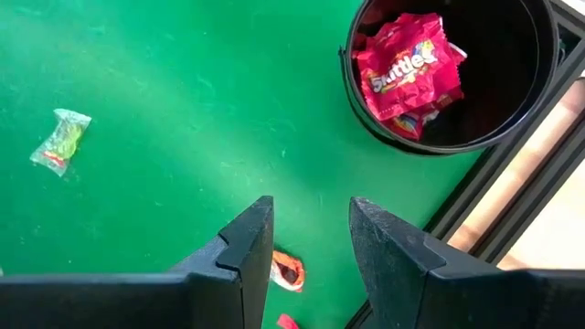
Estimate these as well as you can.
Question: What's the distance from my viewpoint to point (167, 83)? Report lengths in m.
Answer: ~0.350 metres

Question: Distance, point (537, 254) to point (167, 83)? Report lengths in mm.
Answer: ~454 millimetres

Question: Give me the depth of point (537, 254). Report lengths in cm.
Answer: ~31.3 centimetres

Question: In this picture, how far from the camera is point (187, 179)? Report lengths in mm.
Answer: ~350 millimetres

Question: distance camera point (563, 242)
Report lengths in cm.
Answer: ~31.1 centimetres

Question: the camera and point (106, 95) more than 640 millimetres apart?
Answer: no

